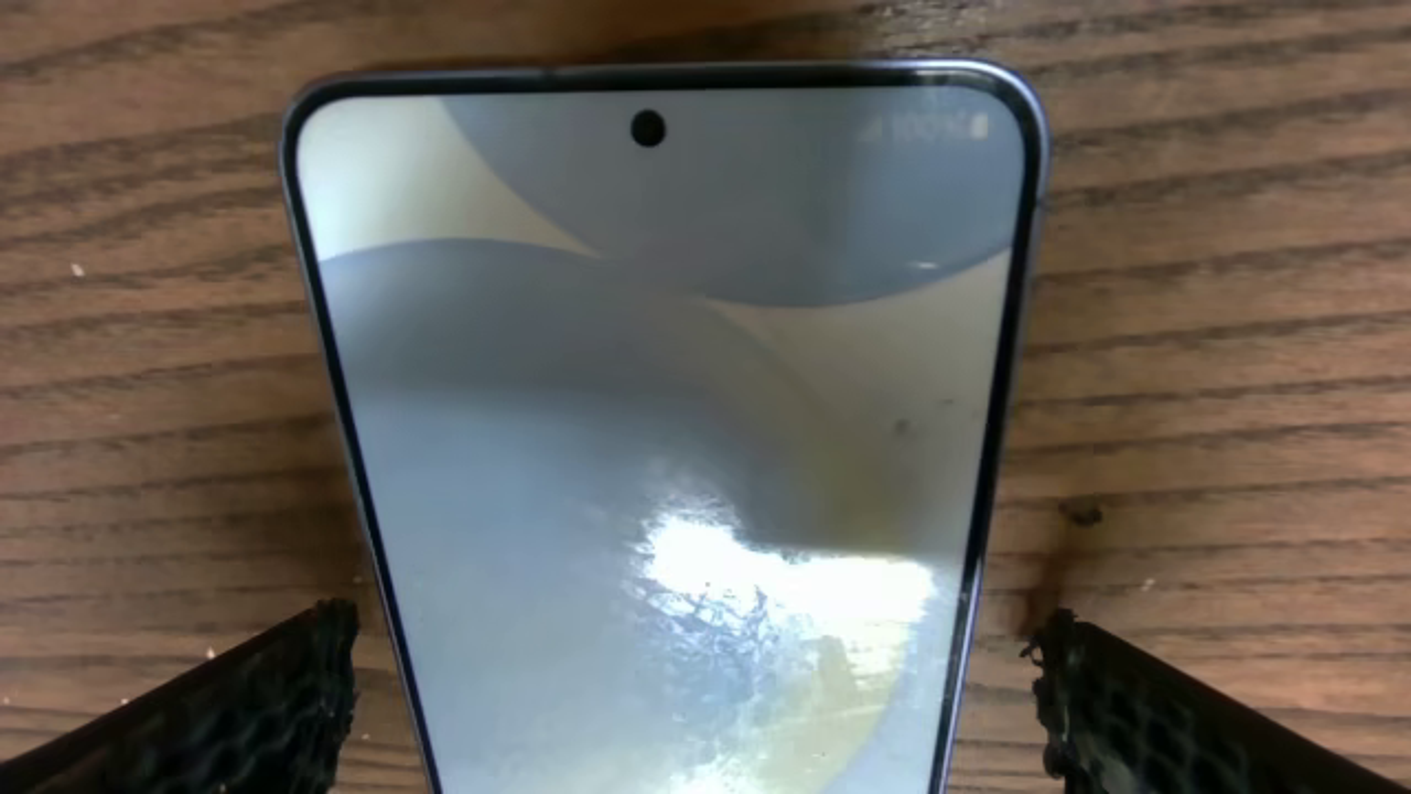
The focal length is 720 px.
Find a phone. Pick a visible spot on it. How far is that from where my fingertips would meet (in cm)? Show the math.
Where the fingertips would meet: pixel (700, 652), depth: about 9.5 cm
Phone: pixel (669, 267), depth: about 7.5 cm
Ahead = object depth - fingertip depth = 7.5 - 9.5 = -2.0 cm
Right of the fingertips: about -0.3 cm
Down from the fingertips: about -4.7 cm
Total distance = sqrt(ahead^2 + right^2 + down^2) = sqrt((-2.0)^2 + (-0.3)^2 + (-4.7)^2) = 5.1 cm
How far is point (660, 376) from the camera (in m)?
0.080
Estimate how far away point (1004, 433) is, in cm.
8.7
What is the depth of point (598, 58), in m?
0.073
